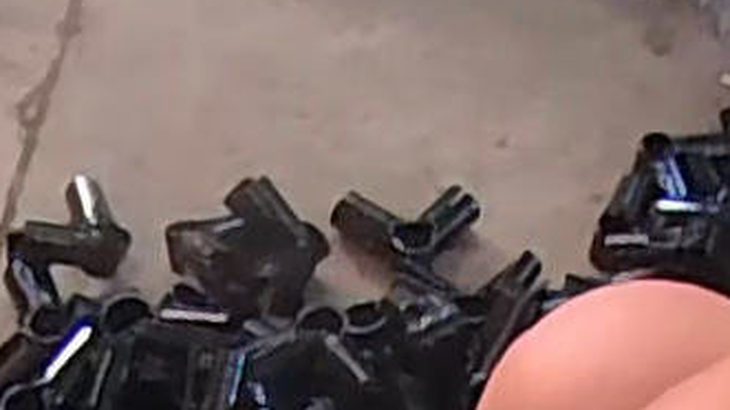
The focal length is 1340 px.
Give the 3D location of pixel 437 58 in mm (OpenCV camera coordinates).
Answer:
(61, -122, 1110)

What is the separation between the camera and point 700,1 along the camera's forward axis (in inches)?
48.75

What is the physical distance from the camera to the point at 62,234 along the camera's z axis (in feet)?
3.131

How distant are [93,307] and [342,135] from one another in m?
0.294

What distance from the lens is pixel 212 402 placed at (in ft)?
2.512

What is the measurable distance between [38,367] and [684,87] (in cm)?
59.3

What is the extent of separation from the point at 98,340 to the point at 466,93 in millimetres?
409

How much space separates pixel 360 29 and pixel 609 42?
0.745 ft

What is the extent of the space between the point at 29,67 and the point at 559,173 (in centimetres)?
47.5

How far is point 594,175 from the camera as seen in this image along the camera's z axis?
106.2 centimetres

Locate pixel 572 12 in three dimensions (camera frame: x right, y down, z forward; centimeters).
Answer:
(19.1, -17.7, 122.7)

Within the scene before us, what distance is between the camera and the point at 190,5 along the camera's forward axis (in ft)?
3.949

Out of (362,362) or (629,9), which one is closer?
(362,362)

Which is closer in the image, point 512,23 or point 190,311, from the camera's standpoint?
point 190,311

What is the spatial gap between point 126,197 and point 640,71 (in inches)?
17.57

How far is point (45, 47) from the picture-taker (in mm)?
1204

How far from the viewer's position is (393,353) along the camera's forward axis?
2.706 feet

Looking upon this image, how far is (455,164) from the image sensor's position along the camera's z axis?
1.089 meters

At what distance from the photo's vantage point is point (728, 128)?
3.544 feet

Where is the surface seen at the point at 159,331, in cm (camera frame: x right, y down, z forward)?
(-12.8, 8.0, 84.3)
